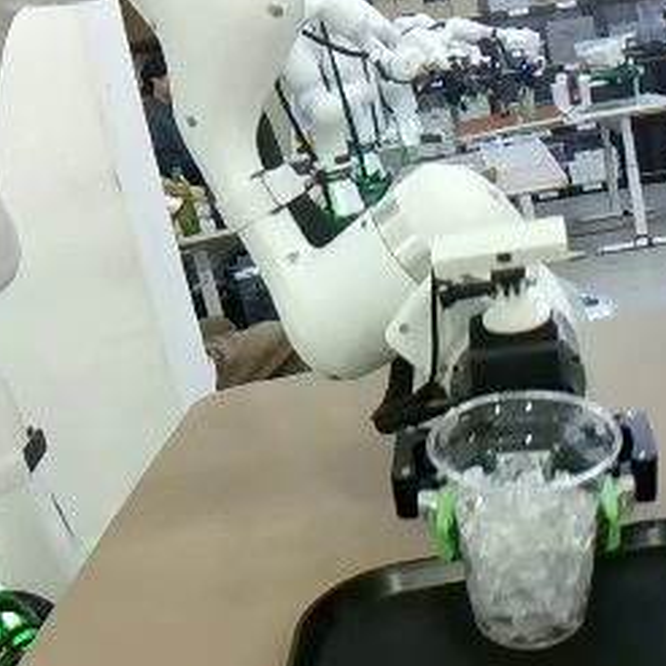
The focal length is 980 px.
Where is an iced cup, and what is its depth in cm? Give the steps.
Pixel: (527, 459)
Opposite edges: (484, 633), (535, 393)
Size in the image = sqrt((535 - 484)^2 + (633 - 393)^2) = 245 px
Real size: about 12.3 cm
Depth = focal length * real size / size in the image = 980 * 12.3 / 245 = 49.2 cm
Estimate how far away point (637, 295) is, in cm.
421.2
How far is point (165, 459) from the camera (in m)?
0.894
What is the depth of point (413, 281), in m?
0.632
